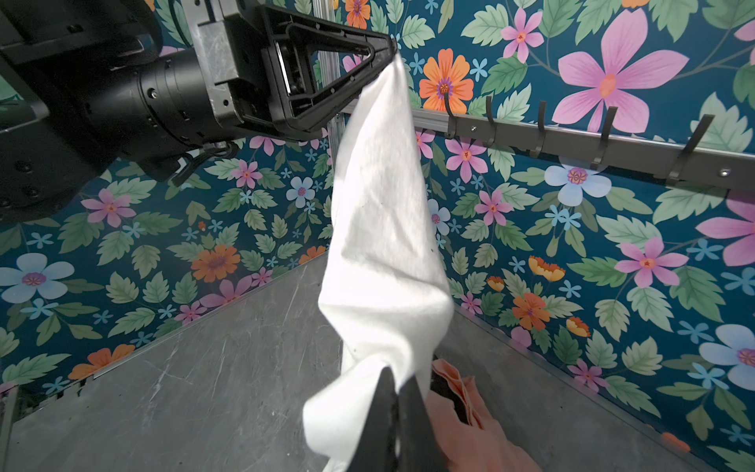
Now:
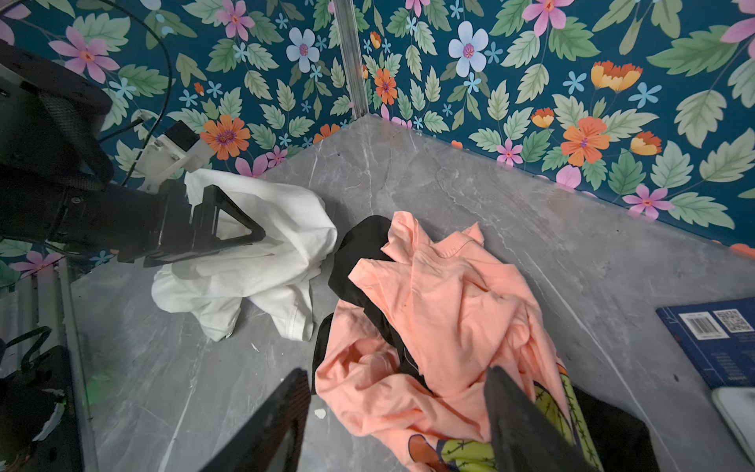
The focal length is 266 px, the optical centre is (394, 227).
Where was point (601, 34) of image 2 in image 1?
[532, 238]
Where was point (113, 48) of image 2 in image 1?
[135, 201]
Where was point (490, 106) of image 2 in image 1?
[454, 262]
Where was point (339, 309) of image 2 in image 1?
out of view
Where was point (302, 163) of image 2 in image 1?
[282, 291]
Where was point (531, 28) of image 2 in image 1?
[481, 219]
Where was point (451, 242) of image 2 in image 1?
hidden
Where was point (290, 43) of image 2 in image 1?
[291, 187]
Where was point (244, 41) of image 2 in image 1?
[251, 189]
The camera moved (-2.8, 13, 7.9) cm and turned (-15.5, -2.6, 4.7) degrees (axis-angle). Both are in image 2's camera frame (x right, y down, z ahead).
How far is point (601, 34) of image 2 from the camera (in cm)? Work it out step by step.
Same point in image 1: (532, 238)
Lens distortion: small, but non-square pixels can throw off triangulation
Depth ≈ 38.2 cm
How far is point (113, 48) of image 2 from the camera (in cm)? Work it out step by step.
Same point in image 1: (135, 201)
Lens distortion: small, but non-square pixels can throw off triangulation
Depth ≈ 43.9 cm
